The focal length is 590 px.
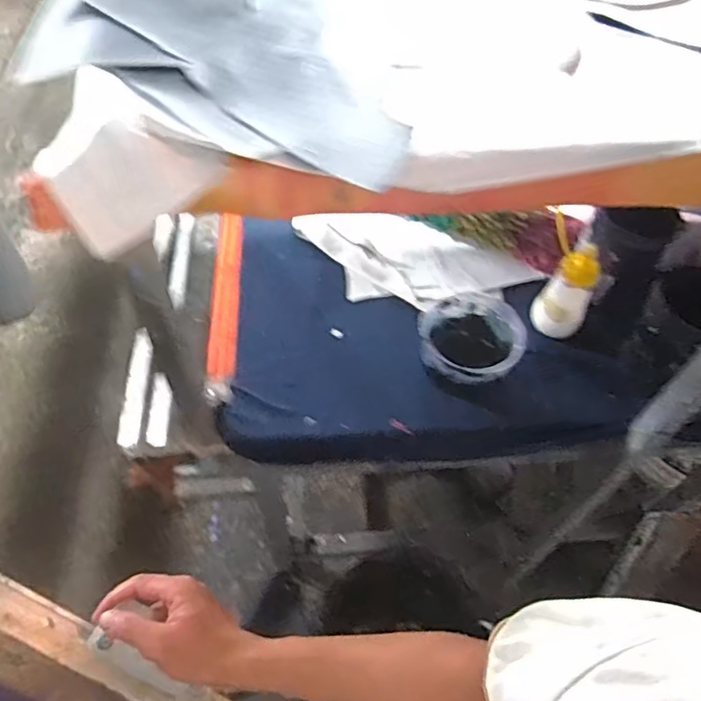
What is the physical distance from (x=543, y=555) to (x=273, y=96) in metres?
1.295

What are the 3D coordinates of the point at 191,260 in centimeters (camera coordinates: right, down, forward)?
(-24.0, -13.5, 89.3)

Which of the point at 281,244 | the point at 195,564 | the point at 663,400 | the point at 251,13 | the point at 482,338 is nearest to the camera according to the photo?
the point at 251,13

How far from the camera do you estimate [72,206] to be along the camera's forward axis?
38.6 cm

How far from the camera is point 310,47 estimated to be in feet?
1.555

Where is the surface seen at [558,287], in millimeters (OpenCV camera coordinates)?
(290, -88, 826)

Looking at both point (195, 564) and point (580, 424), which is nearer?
point (580, 424)

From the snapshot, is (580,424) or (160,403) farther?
(580,424)

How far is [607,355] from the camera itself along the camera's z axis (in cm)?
80.4

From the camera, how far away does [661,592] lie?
134.8 cm

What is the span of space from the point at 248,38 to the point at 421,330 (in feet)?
1.330

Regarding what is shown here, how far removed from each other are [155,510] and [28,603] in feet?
3.592

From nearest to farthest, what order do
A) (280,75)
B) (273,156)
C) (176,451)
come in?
(273,156) → (280,75) → (176,451)

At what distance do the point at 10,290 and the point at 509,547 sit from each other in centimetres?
164.6

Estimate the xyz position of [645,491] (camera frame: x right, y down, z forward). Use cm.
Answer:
(67.0, 32.1, 134.4)

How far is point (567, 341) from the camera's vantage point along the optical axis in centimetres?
84.5

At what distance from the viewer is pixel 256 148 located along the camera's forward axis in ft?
1.265

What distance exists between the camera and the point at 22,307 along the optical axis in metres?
1.883

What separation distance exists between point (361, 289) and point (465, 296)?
0.168m

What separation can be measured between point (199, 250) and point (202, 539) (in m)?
0.914

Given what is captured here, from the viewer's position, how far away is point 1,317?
1870mm

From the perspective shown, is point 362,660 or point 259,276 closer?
point 362,660

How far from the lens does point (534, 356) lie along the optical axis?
2.907 feet
